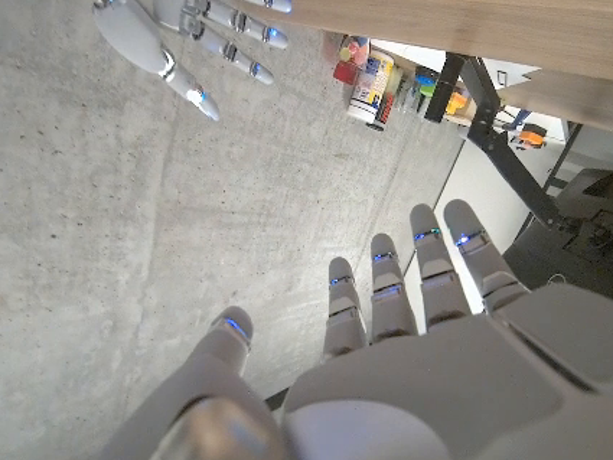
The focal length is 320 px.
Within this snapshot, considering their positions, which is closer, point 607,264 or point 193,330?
point 607,264

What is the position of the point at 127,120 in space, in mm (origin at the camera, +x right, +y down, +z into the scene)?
(-397, -222, 758)

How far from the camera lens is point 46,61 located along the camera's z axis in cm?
63.5

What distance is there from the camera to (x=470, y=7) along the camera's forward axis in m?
0.399

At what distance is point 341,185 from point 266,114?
1.666ft

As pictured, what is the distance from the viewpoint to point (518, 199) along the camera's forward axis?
6.276 feet

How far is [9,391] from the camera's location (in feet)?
2.634

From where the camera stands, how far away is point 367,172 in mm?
1505

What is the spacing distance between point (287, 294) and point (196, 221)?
622mm

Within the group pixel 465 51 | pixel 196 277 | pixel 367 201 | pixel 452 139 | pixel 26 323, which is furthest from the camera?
pixel 452 139

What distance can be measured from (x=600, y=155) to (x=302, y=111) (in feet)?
5.487

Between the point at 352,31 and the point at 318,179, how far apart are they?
0.653m

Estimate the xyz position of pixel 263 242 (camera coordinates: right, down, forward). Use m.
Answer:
(-0.160, 0.049, 1.221)

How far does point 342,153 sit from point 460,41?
32.86 inches

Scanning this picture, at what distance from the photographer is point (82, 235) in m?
0.782

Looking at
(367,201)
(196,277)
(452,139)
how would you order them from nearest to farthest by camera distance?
1. (196,277)
2. (367,201)
3. (452,139)

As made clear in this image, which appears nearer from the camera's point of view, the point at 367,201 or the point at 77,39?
the point at 77,39

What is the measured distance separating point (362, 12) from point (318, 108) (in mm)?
601

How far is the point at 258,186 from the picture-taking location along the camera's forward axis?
1.094m

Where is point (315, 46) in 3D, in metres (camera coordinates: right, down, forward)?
(0.031, -0.517, 1.038)

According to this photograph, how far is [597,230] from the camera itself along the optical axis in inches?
27.43

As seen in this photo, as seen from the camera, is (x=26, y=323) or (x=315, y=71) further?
(x=315, y=71)

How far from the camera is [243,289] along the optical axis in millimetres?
1245
